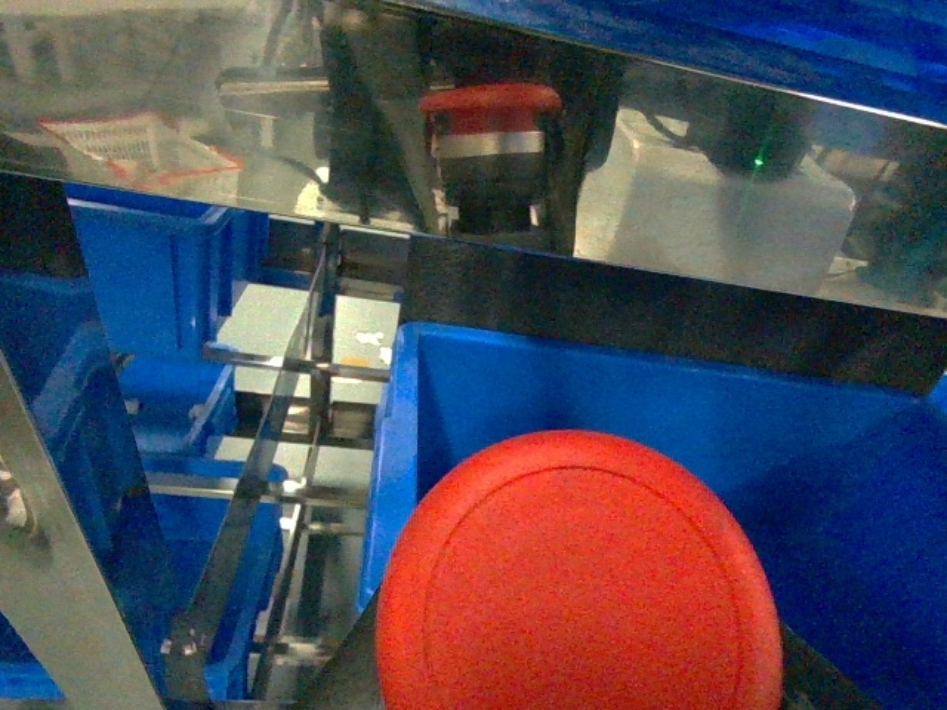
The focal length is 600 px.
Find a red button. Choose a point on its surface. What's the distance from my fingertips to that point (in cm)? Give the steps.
Where the fingertips would meet: at (538, 504), depth ≈ 10.0 cm
Red button: at (577, 583), depth ≈ 6.4 cm
Forward = object depth − fingertip depth = 6.4 − 10.0 = -3.6 cm
Right of the fingertips ≈ 0.1 cm
Down from the fingertips ≈ 0.1 cm
Total distance = √(forward² + right² + down²) = √((-3.6)² + 0.1² + 0.1²) = 3.6 cm
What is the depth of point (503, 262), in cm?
43.6
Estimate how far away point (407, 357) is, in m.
0.410
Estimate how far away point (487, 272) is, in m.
0.440
